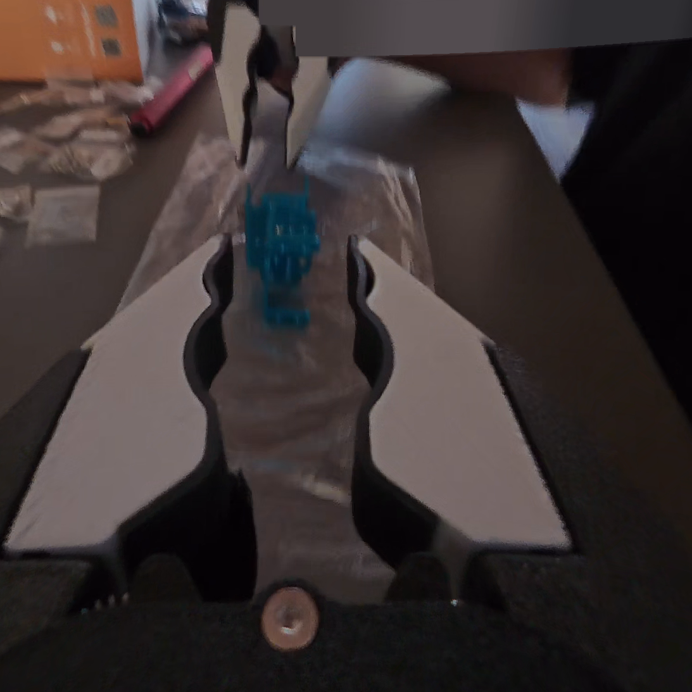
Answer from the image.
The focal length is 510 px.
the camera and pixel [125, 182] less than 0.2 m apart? no
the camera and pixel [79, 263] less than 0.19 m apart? no
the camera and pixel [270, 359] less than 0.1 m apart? no
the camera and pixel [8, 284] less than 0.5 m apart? yes
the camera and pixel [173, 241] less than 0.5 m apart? yes
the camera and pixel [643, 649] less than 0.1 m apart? yes
